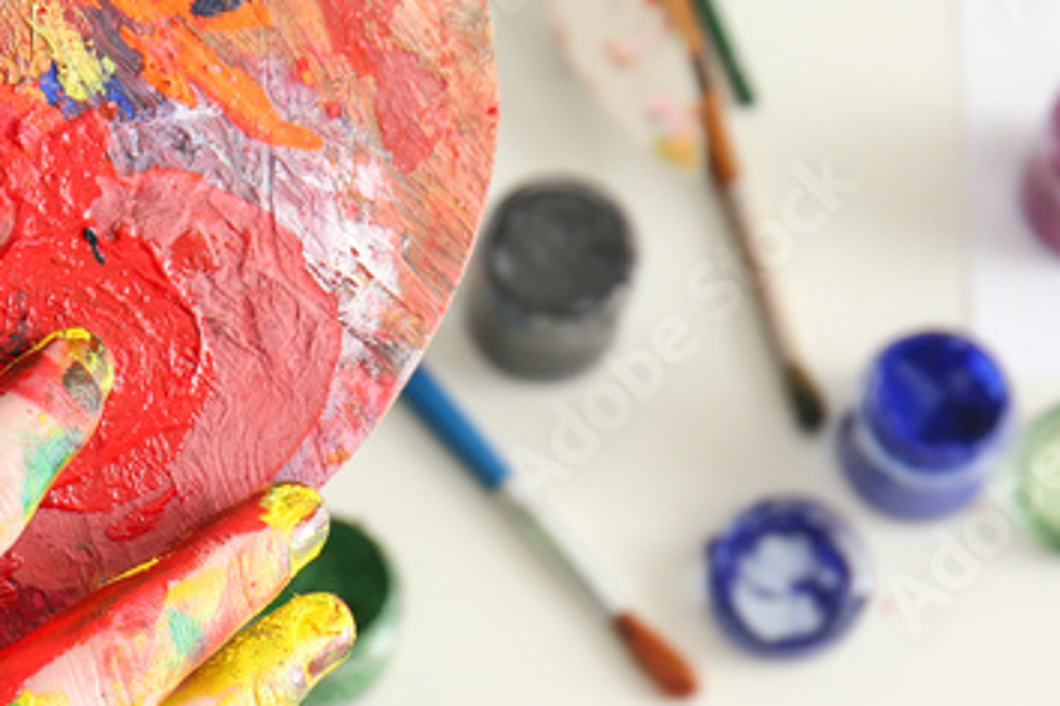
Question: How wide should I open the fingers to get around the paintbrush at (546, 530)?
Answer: 0.7 centimetres

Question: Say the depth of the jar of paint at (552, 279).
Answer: 65.0 centimetres

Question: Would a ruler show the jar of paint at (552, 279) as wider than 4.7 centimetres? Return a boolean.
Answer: false

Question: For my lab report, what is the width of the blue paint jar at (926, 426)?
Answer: 3.0 centimetres

